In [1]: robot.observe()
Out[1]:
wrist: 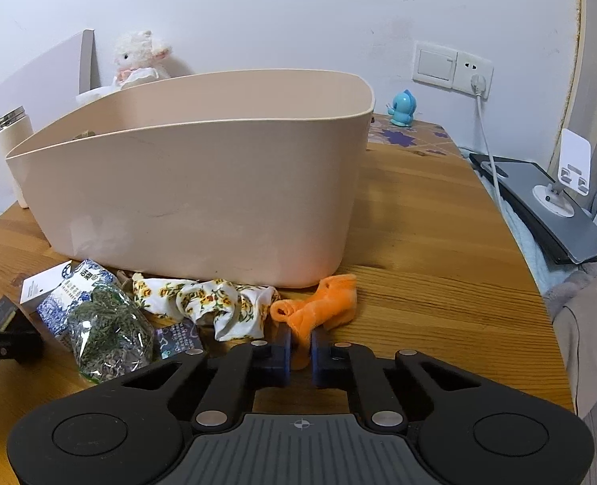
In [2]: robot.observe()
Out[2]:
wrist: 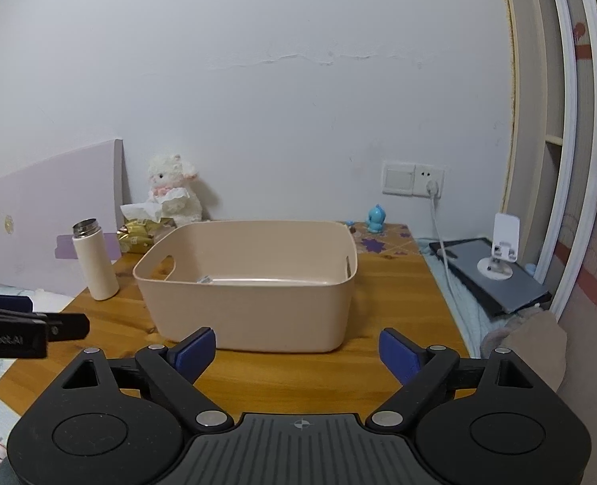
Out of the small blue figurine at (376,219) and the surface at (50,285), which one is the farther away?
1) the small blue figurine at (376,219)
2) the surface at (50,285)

2)

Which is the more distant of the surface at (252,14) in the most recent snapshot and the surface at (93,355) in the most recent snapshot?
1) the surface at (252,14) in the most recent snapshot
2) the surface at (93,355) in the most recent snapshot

1)

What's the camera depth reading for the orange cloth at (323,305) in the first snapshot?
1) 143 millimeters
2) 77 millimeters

1)

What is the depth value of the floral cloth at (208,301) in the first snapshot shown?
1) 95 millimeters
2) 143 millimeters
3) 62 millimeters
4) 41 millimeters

2)

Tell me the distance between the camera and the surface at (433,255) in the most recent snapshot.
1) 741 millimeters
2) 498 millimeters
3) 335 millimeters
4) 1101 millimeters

1)

